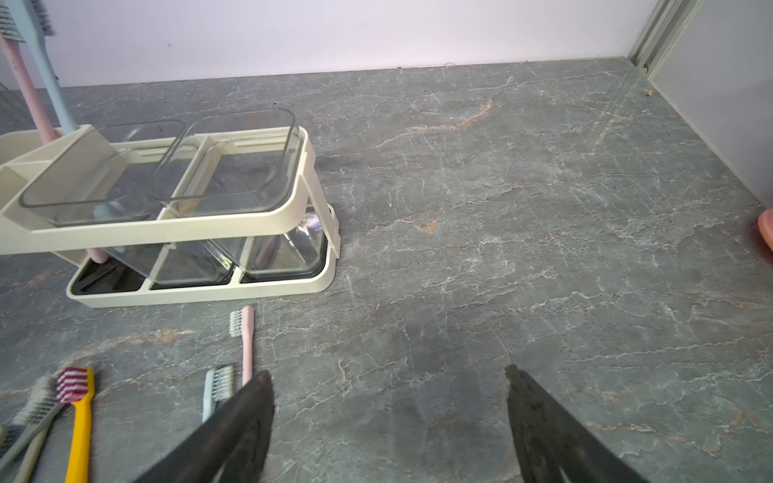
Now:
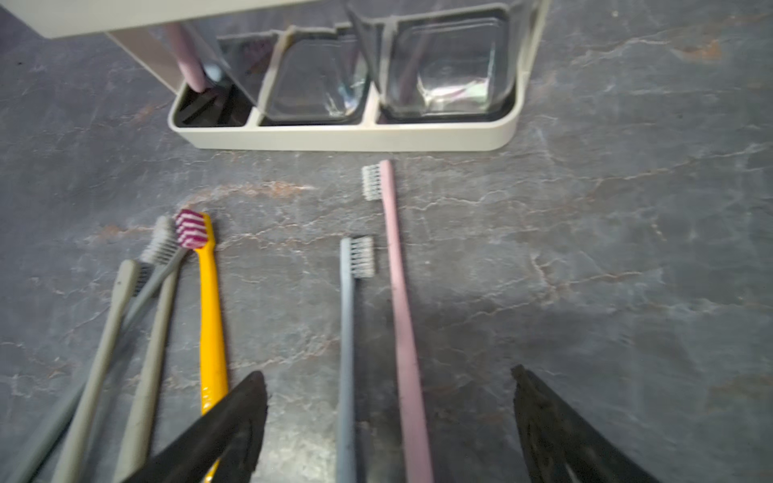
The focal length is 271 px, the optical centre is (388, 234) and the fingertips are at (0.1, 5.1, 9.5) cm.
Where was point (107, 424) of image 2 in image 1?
out of view
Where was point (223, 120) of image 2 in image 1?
[120, 285]
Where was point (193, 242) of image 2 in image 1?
[71, 397]
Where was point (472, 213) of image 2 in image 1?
[305, 336]
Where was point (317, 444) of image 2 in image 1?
out of view
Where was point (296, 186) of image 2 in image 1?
[178, 331]
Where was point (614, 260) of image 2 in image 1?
[383, 356]
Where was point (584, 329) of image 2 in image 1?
[365, 406]
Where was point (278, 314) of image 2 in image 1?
[146, 447]
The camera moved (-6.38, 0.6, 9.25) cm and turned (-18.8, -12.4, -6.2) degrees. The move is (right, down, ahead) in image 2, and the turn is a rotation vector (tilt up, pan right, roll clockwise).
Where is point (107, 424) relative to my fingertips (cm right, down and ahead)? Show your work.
Match in image 1: out of view, so can't triangulate
Depth by eye ≈ 15.2 cm
Right of the camera ≈ -15.8 cm
Down from the camera ≈ 9.9 cm
Offset = (right, down, depth) − fingertips = (-15.8, 9.9, 15.2) − (0.1, 5.1, 9.5) = (-15.9, 4.8, 5.7) cm
Is that point where the fingertips would close? no
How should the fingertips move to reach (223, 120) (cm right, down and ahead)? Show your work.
Match in image 1: (120, 285)
Lens distortion: small, but non-square pixels can throw off triangulation
Depth by eye ≈ 18.2 cm
Right of the camera ≈ -11.1 cm
Down from the camera ≈ -7.2 cm
Offset = (right, down, depth) − fingertips = (-11.1, -7.2, 18.2) − (0.1, 5.1, 9.5) = (-11.2, -12.3, 8.7) cm
Is that point where the fingertips would close? no
